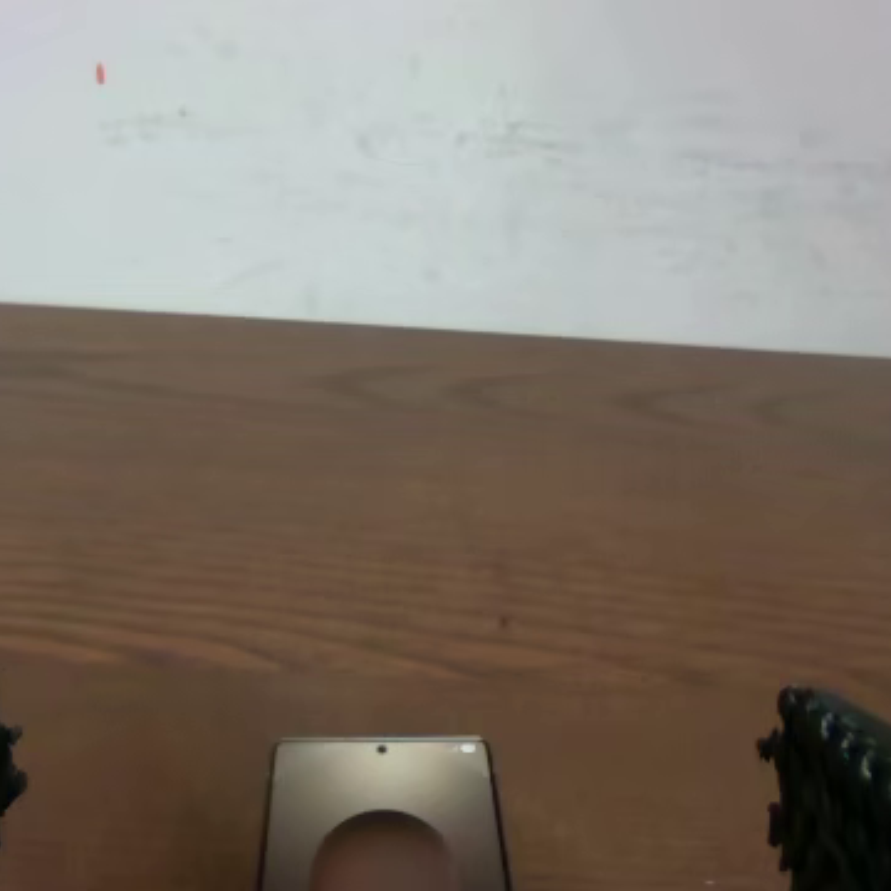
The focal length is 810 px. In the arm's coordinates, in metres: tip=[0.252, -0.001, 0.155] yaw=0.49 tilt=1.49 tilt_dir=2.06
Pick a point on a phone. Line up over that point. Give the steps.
Phone: pixel (384, 815)
Where the gripper would land: below the picture
Error right in the picture ≈ 0.004 m
Error up in the picture ≈ 0.101 m
Picture right, in the arm's axes = (cos(yaw), sin(yaw)) = (cos(0.49), sin(0.49)) = (0.882, 0.471)
Picture up, in the arm's axes = (-sin(yaw), cos(yaw)) = (-0.471, 0.882)
Move = error right · picture right + error up · picture up = 0.004 · (0.882, 0.471) + 0.101 · (-0.471, 0.882) = (-0.044, 0.091) m
Goal = tip + move = (0.252, -0.001) + (-0.044, 0.091) = (0.208, 0.090) m
Length of the move = √((-0.044)² + 0.091²) = 0.101 m
Lined up before moving (within 0.02 m)? 0.101 ≥ 0.02, so no
